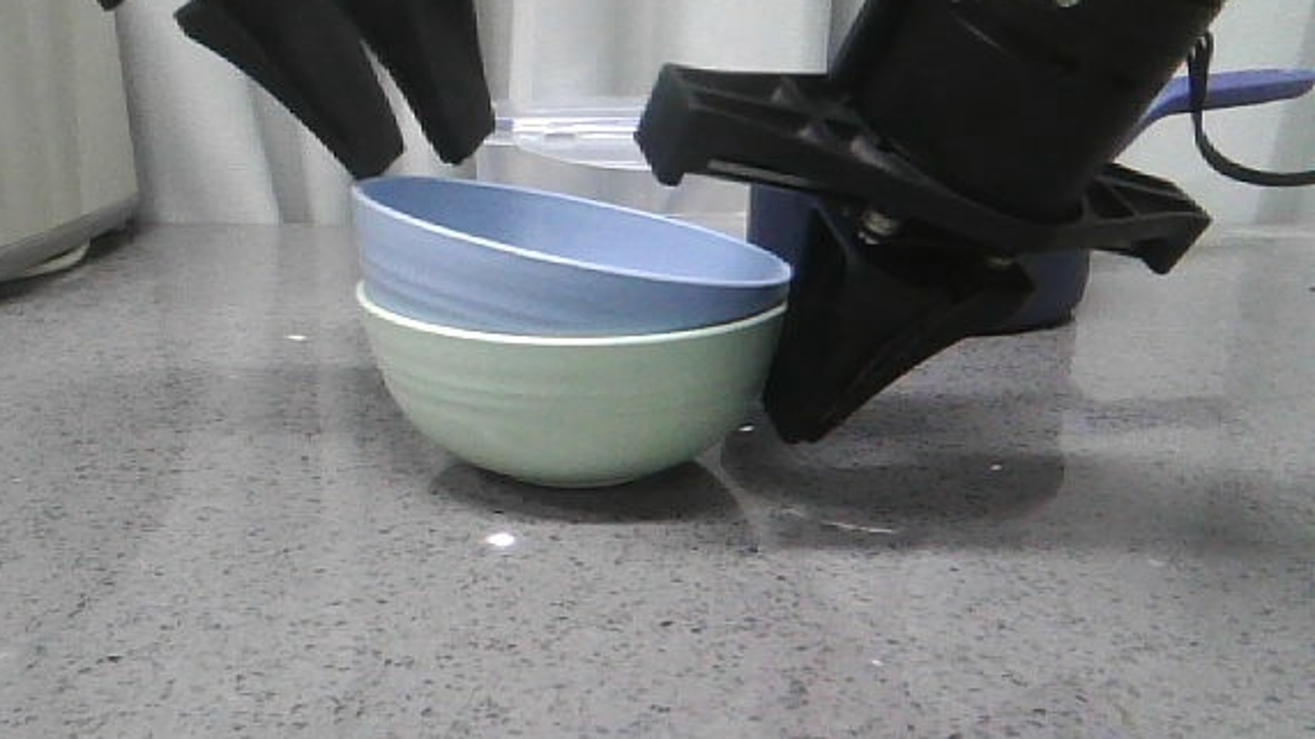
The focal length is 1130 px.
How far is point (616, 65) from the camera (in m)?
0.79
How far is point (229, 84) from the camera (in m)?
0.72
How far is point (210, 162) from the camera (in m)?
0.73
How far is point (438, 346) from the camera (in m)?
0.30
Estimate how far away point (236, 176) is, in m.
0.74
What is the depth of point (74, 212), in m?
0.60
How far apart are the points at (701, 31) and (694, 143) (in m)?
0.56
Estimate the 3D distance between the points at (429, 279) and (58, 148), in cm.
38.7
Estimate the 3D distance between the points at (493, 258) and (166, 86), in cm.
53.0
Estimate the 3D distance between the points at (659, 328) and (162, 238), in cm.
56.5
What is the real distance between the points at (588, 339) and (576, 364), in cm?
0.7
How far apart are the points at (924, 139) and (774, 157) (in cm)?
3.7
